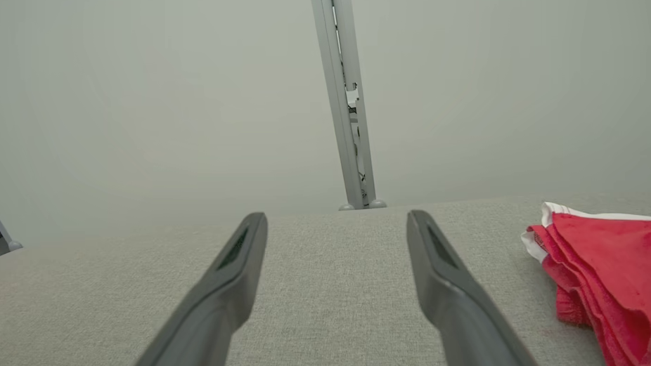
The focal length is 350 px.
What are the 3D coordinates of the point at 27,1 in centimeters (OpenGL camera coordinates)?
(-59.6, 36.4, -68.2)

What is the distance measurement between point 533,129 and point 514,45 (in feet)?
0.542

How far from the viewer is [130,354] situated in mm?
278

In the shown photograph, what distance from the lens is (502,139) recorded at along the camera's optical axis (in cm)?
67.6

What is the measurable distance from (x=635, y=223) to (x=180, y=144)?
764 mm

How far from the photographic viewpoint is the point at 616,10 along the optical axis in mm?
557

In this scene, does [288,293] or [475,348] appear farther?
[288,293]

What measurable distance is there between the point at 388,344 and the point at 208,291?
20.3 centimetres

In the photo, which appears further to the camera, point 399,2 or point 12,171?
point 12,171

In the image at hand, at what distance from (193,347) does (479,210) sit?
413 millimetres

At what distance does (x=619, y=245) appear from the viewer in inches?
9.02

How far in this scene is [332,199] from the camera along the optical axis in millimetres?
776

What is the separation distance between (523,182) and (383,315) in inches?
22.65

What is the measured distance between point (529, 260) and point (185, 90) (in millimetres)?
680

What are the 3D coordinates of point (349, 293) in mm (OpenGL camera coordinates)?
(20, -97, -299)

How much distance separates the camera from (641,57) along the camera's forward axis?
57.5 centimetres

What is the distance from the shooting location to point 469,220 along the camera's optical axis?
0.394m

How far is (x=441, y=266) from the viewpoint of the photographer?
0.266 ft

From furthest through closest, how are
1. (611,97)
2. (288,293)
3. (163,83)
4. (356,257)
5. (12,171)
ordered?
(12,171) > (163,83) > (611,97) > (356,257) > (288,293)

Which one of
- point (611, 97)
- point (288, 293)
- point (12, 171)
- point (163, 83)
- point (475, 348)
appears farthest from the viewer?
point (12, 171)

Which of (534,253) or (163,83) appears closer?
(534,253)

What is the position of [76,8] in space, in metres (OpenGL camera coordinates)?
(-0.490, 0.344, -0.680)

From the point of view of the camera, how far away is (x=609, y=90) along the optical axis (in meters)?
0.606
